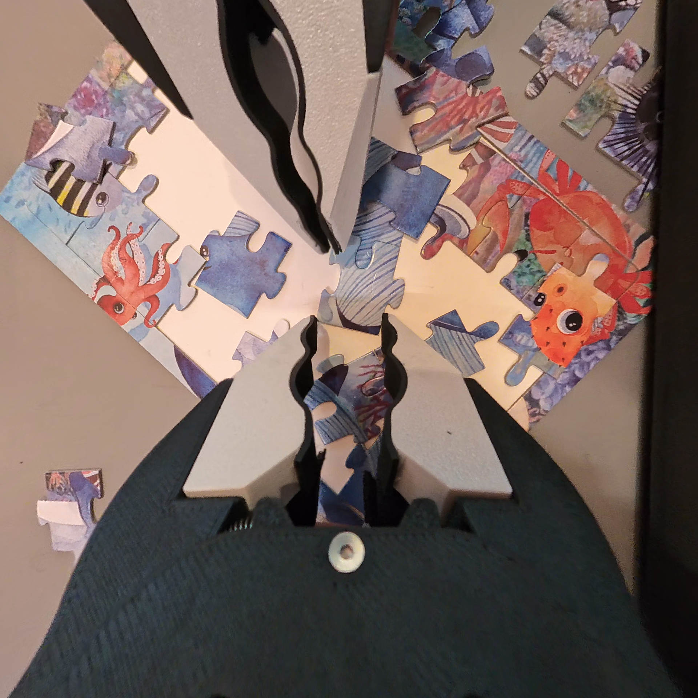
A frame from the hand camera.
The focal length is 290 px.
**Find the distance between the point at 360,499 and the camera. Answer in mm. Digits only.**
157

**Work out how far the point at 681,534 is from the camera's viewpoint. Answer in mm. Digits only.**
132

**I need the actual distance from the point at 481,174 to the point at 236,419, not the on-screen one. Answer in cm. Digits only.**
16.0

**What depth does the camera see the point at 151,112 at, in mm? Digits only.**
157

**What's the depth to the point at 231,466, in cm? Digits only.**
6.7

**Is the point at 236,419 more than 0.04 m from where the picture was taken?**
Yes.

